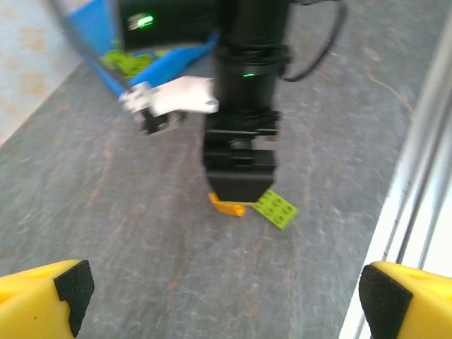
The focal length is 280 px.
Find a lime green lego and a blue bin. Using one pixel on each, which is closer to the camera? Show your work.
Lime green lego: pixel (272, 206), depth ≈ 34.9 cm
Blue bin: pixel (93, 22), depth ≈ 56.8 cm
Comparison: 34.9 < 56.8
Answer: lime green lego
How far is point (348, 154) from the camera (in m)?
0.36
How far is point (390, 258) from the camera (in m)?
0.29
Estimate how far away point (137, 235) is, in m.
0.39
